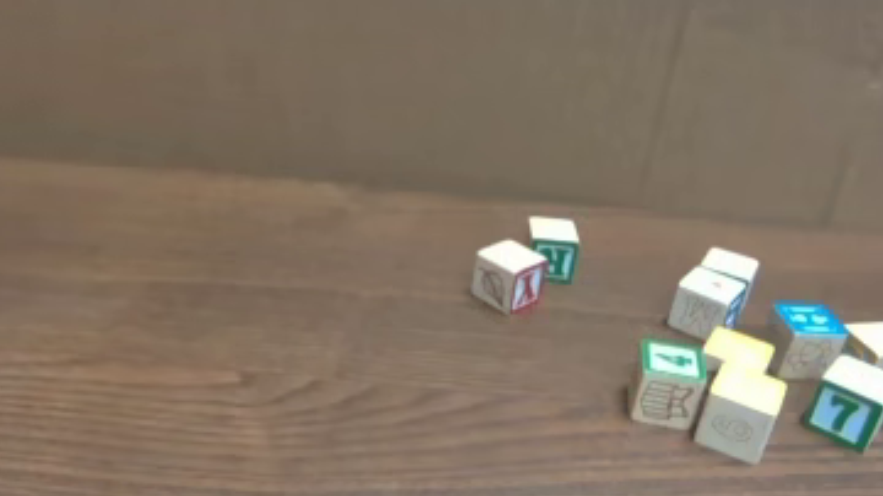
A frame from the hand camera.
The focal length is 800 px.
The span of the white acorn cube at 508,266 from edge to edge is 40 mm.
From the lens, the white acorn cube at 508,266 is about 460 mm away.
